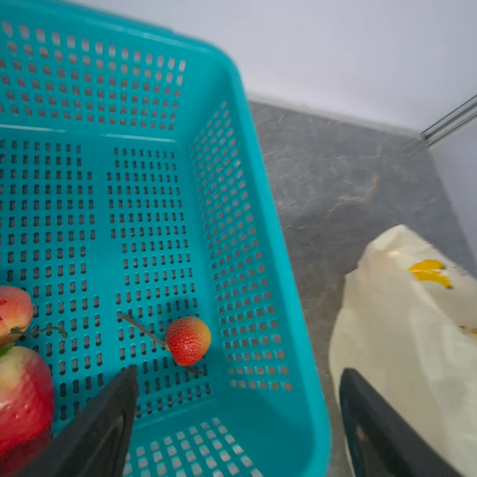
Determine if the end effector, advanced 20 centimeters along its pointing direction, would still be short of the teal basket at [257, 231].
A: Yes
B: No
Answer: B: No
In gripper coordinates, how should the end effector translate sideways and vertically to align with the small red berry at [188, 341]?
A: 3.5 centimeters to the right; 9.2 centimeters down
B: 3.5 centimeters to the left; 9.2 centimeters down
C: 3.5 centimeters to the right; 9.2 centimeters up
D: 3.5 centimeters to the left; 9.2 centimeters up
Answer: B: 3.5 centimeters to the left; 9.2 centimeters down
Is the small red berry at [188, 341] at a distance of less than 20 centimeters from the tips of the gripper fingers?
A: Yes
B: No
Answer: A: Yes
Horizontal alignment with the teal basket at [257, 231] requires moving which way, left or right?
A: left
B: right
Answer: B: right
